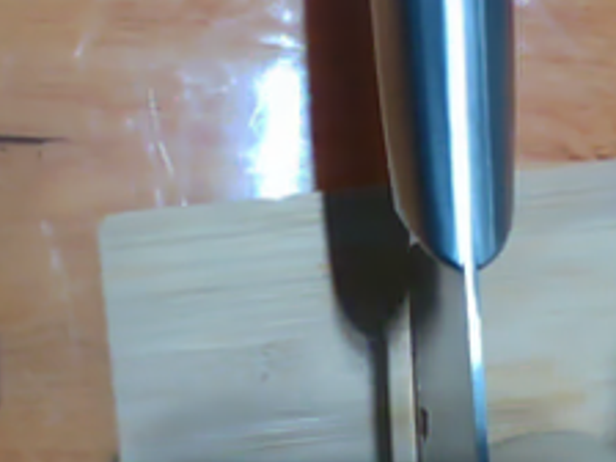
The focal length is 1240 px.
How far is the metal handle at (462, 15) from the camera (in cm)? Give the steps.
Real span ≈ 1.9 cm
Edge pixels: (375, 19), (510, 13)
Apparent span = √((510 − 375)² + (19 − 13)²) = 135 px
Depth = focal length × real span ÷ apparent span = 1240 × 1.9 ÷ 135 = 17.5 cm
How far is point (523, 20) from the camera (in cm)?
32.7
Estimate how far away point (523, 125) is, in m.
0.326
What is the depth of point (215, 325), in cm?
30.8
